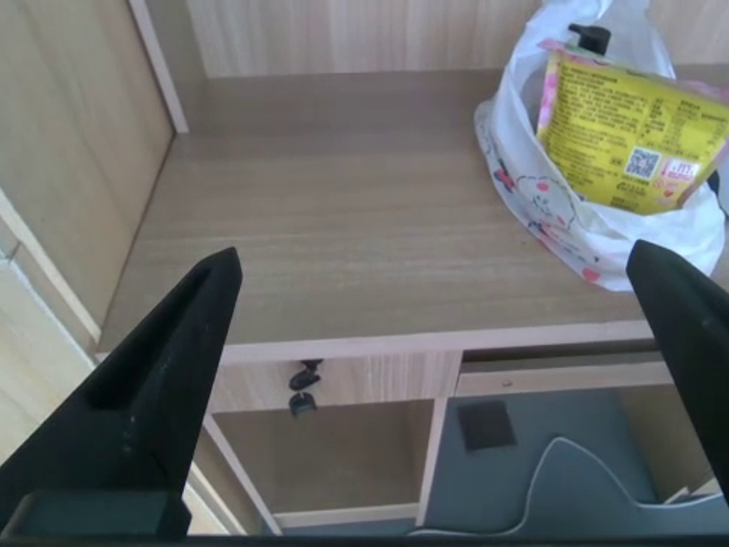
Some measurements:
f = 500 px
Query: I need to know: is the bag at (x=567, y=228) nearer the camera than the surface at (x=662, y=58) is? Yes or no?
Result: Yes.
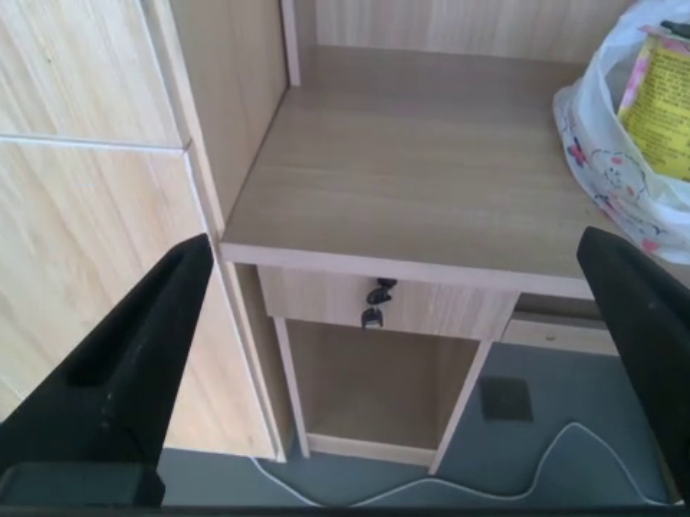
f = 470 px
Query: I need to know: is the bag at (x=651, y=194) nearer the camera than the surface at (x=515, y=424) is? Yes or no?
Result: Yes.
